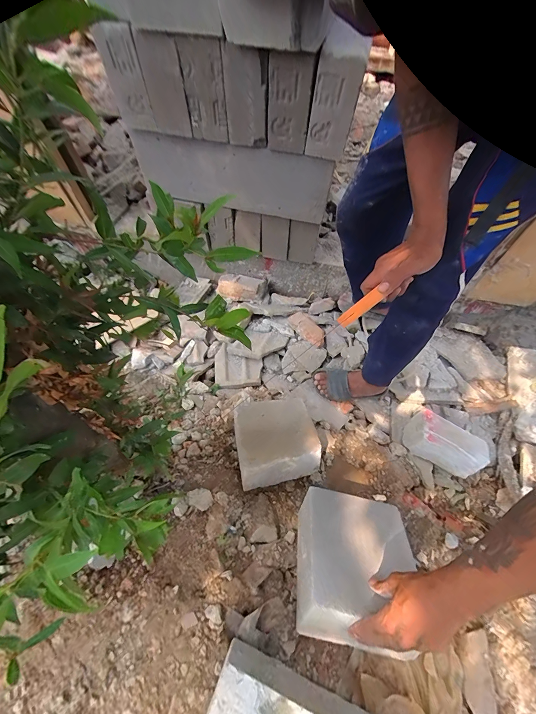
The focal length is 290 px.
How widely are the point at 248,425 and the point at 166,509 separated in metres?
0.30

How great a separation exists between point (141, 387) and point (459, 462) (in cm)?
98.7

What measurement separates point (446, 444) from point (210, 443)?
25.16 inches

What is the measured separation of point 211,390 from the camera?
3.187 ft

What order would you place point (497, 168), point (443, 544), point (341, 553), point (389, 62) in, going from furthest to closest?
point (389, 62) > point (443, 544) > point (341, 553) > point (497, 168)

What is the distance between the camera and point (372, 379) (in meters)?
0.90

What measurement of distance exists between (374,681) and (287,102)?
1.14 metres

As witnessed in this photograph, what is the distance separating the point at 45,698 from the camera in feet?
1.52

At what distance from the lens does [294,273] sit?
3.901 feet

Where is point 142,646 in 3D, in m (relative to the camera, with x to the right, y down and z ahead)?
(-0.209, 0.482, 0.478)

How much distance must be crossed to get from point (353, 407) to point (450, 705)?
62.9cm

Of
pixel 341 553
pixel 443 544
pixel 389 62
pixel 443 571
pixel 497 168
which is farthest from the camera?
pixel 389 62

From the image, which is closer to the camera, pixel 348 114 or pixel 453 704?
pixel 453 704

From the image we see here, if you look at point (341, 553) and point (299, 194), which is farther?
point (299, 194)

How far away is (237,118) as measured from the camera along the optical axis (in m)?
0.72

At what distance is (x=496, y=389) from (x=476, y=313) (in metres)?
0.31

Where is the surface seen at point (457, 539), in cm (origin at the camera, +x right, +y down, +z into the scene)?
(43.1, 41.5, 65.5)

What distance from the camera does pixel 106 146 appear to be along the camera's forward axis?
1.77 m

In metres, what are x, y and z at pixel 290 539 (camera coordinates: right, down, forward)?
(0.050, 0.397, 0.627)

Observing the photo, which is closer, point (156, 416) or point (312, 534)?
point (312, 534)

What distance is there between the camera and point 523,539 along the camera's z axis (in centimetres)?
29.6

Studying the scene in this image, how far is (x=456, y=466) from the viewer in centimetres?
79.1

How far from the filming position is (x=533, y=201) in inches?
17.18
